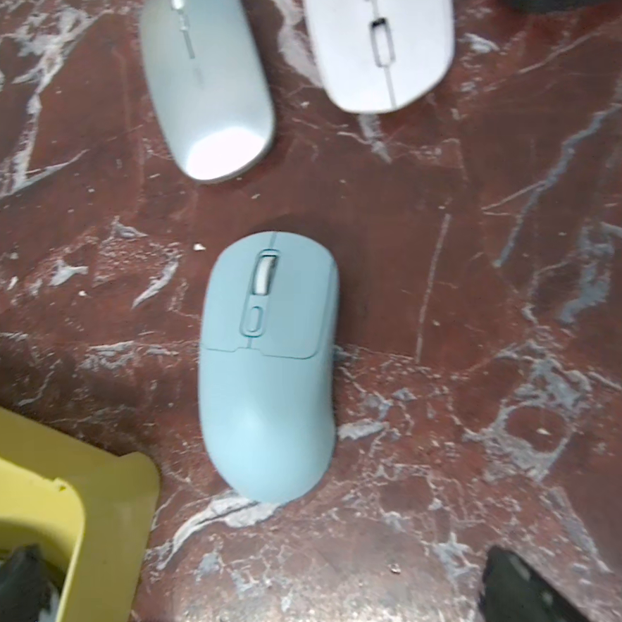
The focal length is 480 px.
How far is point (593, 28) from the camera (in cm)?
19.2
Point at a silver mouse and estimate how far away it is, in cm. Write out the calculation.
Position in the image: (206, 70)
Opposite edges: (148, 89), (259, 55)
Apparent span = sqrt((259 - 148)^2 + (89 - 55)^2) = 116 px
True span ≈ 5.8 cm
Depth = focal length * true span / apparent span = 480 * 5.8 / 116 = 24.0 cm
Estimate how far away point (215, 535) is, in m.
0.23
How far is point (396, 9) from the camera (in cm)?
19.4
